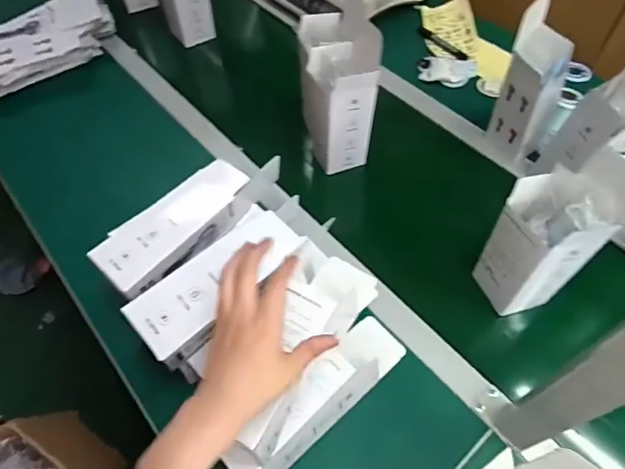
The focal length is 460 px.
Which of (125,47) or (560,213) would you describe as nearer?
(560,213)

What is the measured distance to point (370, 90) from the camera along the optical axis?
2.121 feet

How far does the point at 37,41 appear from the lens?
0.873 metres

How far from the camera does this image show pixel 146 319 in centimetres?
46.8

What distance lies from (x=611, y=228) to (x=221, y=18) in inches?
38.91

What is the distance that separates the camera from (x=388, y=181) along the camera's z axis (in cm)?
83.4

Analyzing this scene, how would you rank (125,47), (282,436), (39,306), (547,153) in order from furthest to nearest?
(39,306) → (125,47) → (547,153) → (282,436)

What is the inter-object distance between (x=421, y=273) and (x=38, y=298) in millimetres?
1281

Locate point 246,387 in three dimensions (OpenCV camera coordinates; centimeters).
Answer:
(-4.9, 11.4, 34.6)

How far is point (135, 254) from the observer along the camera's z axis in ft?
1.708

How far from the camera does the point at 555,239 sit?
505 millimetres

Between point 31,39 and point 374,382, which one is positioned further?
point 31,39

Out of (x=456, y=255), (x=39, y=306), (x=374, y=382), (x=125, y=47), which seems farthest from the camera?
(x=39, y=306)

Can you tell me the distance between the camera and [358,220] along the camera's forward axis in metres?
0.842

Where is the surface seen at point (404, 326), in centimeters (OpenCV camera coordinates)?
(12.4, 12.3, 61.5)

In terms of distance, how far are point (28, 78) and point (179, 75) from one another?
32.2cm

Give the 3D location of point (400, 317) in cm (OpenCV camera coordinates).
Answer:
(12.0, 11.1, 61.9)

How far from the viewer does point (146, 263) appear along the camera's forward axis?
1.693 ft

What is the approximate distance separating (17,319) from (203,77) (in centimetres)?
101.1

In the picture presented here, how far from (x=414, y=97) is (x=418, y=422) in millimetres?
525

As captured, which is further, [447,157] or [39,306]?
[39,306]

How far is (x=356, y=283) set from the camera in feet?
1.901

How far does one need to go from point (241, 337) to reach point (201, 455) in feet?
0.280
